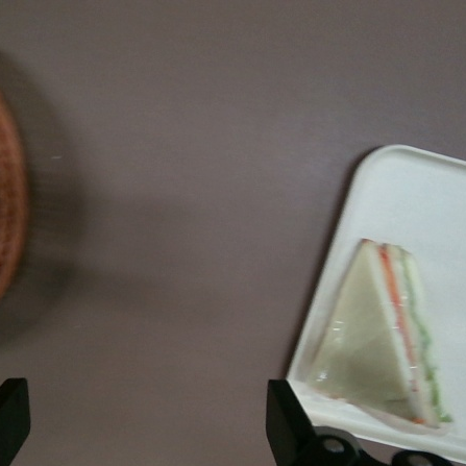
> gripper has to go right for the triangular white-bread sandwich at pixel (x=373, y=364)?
Yes
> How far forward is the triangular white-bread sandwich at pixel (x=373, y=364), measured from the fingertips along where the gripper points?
Around 155 mm forward.
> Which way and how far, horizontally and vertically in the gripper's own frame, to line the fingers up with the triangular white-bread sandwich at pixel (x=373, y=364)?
You'd move 170 mm right and 63 mm down.
